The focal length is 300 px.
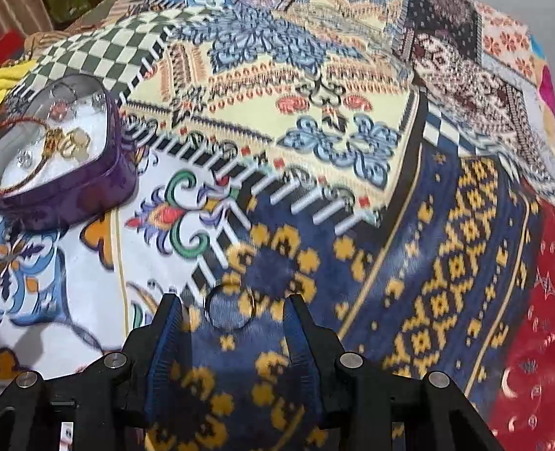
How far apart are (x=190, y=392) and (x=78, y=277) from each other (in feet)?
0.246

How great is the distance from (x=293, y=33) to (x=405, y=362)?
214 mm

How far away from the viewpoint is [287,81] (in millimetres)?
152

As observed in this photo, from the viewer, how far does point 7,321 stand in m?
0.100

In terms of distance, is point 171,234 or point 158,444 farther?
point 171,234

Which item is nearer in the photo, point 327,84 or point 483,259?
point 483,259

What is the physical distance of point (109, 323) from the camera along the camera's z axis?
0.362 feet

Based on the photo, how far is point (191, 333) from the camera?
0.376ft

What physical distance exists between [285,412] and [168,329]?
0.055 metres

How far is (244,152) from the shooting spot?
0.446ft

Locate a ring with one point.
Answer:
[230, 308]

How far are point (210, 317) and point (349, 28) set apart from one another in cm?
41.3

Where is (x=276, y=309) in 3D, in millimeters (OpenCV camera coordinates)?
(0, 35, 123)

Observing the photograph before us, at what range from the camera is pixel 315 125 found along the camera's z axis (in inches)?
5.57

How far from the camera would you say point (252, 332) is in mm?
119

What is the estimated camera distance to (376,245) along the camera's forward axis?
0.401ft

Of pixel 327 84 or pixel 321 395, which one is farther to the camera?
pixel 327 84

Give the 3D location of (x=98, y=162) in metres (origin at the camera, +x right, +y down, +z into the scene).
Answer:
(-0.077, -0.028, 0.113)
